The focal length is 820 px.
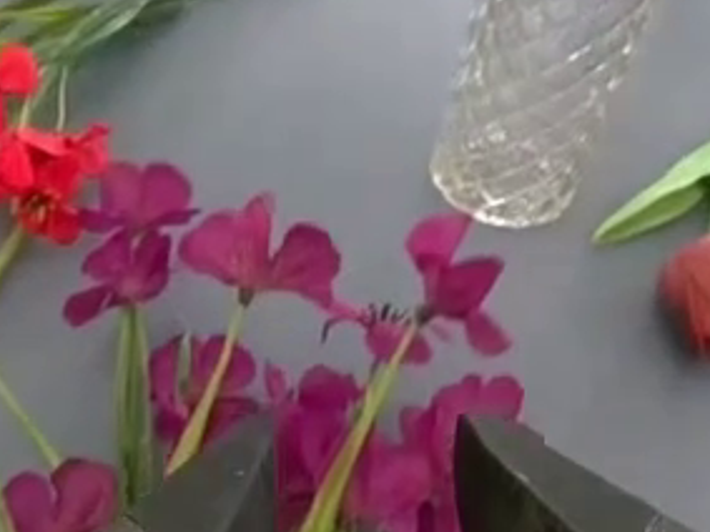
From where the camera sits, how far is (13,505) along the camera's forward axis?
0.18m

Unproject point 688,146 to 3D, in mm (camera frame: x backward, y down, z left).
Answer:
(-350, -49, -137)

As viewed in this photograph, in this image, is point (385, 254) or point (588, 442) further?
point (385, 254)

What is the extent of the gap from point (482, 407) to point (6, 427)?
0.13 metres

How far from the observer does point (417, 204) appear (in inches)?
11.81

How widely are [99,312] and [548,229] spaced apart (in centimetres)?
16.1

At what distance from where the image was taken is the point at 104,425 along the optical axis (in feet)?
0.71

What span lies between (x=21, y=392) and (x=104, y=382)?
0.075ft

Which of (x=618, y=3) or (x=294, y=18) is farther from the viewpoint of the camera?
(x=294, y=18)

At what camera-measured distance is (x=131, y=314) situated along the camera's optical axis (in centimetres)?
23.4

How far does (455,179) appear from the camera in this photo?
0.970 ft

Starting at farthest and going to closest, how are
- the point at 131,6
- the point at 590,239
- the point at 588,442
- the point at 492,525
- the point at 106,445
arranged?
1. the point at 131,6
2. the point at 590,239
3. the point at 588,442
4. the point at 106,445
5. the point at 492,525

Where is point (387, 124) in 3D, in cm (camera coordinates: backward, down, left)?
(-33.1, -5.6, -1.2)

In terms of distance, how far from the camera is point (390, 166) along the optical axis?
1.027 ft

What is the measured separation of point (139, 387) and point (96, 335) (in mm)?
27

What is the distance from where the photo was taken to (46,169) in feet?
0.78

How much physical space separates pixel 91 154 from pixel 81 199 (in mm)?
16

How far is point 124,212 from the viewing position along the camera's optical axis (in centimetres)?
23.8

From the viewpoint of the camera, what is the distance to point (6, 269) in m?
0.25

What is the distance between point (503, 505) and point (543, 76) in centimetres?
19.6

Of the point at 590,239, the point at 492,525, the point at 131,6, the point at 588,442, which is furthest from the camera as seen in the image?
the point at 131,6

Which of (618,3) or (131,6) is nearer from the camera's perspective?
(618,3)

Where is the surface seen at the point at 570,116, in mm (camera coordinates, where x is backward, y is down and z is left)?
(-269, -47, -68)
